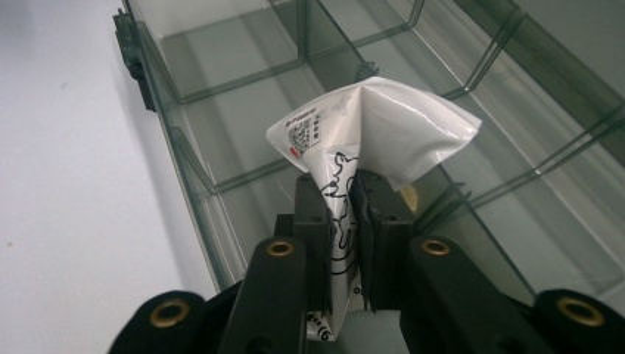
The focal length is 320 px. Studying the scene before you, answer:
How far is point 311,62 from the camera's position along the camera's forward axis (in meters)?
0.149

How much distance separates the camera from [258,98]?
14.8 cm

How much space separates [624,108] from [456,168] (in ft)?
0.174

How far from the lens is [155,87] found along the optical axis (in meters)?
0.103

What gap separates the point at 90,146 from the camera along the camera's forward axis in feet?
0.447

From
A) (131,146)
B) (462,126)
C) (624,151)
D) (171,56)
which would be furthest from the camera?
(171,56)

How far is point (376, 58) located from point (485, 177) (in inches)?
3.02

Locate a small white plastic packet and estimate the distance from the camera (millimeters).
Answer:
[376, 133], 82 millimeters

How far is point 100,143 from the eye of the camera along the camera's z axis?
137 mm

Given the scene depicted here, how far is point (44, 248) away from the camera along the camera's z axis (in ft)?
0.382

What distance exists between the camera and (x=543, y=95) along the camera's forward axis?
0.455 feet

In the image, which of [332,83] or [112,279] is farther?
[332,83]

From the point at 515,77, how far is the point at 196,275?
15.8 cm

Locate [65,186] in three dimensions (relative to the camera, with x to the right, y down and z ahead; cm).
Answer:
(-9.9, 0.3, 12.8)

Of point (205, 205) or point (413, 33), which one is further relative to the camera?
point (413, 33)

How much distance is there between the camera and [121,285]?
11.1 cm

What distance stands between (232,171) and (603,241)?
14.3cm

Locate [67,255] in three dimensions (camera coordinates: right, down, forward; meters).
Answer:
(-0.089, 0.028, 0.115)
